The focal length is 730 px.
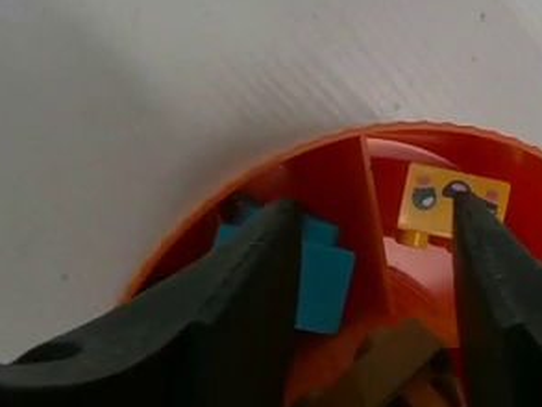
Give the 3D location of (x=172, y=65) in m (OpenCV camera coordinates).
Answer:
(-0.032, -0.046, 0.248)

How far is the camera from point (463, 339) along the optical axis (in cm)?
12.0

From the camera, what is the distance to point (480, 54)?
10.23 inches

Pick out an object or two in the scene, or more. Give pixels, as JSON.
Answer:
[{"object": "olive-brown brick", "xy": [383, 380]}, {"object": "yellow brick", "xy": [441, 198]}]

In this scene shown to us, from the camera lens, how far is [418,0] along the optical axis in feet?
0.839

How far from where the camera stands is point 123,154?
24.9 cm

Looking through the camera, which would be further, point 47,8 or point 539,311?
point 47,8

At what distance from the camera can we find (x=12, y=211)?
247 mm

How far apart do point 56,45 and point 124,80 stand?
0.023m

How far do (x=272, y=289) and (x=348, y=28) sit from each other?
0.507ft

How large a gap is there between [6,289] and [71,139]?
0.050m

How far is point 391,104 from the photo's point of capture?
0.258 m

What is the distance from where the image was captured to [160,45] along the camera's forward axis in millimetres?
247

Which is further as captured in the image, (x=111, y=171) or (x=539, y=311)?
(x=111, y=171)

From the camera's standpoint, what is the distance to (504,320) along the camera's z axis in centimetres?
8.1

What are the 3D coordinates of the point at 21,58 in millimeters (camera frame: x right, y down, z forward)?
(-78, -46, 243)

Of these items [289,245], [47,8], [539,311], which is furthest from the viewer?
[47,8]

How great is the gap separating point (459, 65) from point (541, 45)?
1.36 inches
